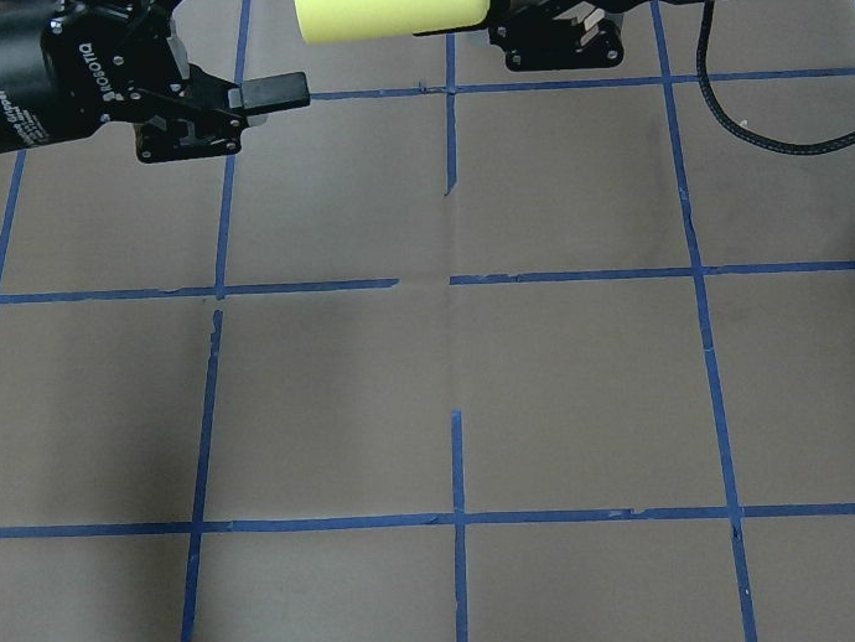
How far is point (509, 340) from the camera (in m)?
0.856
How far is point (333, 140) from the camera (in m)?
0.959
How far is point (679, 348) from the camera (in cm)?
84.0
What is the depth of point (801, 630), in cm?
73.3
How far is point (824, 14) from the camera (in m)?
0.995
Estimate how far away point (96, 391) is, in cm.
85.7
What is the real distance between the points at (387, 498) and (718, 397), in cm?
32.6
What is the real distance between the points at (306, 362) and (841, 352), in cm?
51.9
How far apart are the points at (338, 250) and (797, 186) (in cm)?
48.4
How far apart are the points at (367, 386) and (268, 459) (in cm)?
11.6
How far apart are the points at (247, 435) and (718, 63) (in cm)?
65.0
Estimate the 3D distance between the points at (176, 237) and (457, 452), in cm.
38.1
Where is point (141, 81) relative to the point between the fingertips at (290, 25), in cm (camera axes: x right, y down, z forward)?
-7.7, 3.0, -0.4
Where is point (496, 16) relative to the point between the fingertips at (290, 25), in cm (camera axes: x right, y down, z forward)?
10.6, 0.8, -3.9
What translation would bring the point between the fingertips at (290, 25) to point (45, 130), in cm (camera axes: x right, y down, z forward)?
-11.9, 6.0, -2.3
